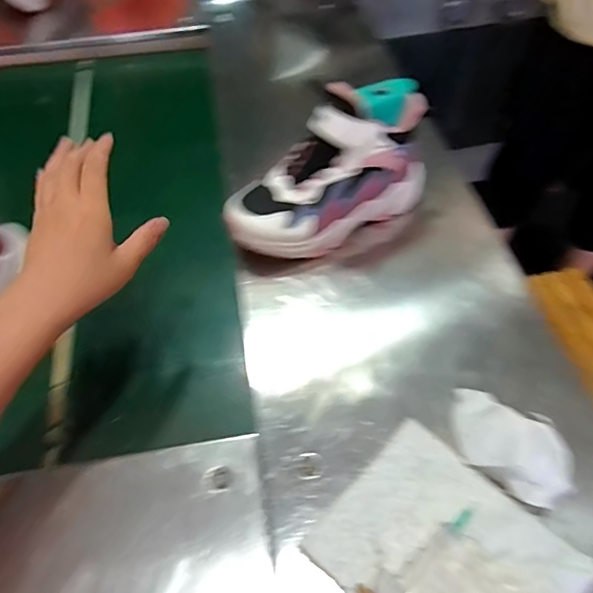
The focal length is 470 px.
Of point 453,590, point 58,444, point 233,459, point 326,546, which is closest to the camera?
point 453,590

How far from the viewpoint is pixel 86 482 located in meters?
0.376

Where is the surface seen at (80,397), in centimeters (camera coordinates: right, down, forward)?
(-21.5, 10.2, 46.3)

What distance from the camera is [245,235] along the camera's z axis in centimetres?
49.0

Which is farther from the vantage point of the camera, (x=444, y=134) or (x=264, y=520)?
(x=444, y=134)

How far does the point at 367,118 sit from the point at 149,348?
32.0 centimetres

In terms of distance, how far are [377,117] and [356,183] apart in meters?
0.066

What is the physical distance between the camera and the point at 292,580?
334 millimetres

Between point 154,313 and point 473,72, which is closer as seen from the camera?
point 154,313

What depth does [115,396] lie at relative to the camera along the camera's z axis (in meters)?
0.465

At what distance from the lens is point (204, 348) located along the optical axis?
18.98 inches

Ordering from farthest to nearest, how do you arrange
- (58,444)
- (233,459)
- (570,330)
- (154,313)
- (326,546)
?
(570,330)
(154,313)
(58,444)
(233,459)
(326,546)

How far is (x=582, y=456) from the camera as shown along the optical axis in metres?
0.401

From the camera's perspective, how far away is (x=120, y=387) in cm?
47.1

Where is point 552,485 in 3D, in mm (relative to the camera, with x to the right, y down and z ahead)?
(193, 144, 347)

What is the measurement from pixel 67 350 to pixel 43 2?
81.2 centimetres

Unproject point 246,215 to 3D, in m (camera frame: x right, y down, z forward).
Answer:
(-0.052, -0.083, 0.490)

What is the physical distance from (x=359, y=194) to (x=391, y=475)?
29.0cm

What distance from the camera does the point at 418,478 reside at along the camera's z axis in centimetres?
35.1

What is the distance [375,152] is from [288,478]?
325 millimetres

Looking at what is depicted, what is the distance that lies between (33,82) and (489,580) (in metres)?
0.951

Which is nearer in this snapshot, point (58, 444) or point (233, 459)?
point (233, 459)

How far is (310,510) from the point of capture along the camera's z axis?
0.355m
